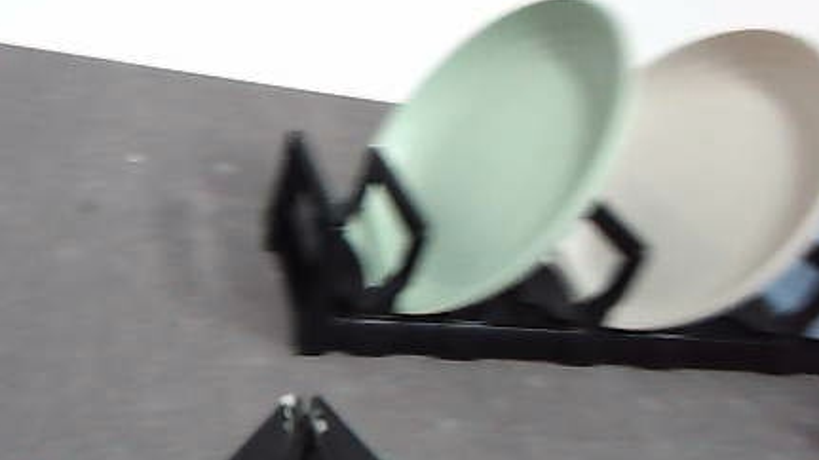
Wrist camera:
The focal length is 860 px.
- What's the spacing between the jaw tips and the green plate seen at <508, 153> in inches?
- I estimate 15.2 inches.
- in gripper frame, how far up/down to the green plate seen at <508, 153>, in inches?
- It's 1.8 inches down.
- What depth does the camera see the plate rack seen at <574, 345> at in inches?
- Its depth is about 19.6 inches.
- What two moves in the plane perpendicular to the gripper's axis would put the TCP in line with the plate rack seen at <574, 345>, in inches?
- The gripper should go 6.2 inches right and 6.0 inches down.
